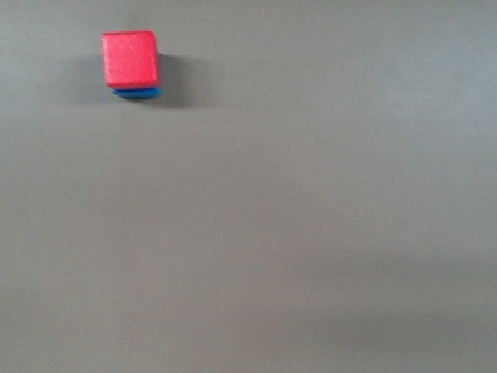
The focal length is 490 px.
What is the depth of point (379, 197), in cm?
59.0
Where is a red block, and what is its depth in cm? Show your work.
Location: (128, 52)
Edges: (128, 31), (131, 88)
Span in pixels = √((131 - 128)² + (88 - 31)²) = 57 px
True span ≈ 5.2 cm
Depth = focal length · true span / span in pixels = 490 · 5.2 / 57 = 44.7 cm
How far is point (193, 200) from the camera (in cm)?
59.1
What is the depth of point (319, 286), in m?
0.61
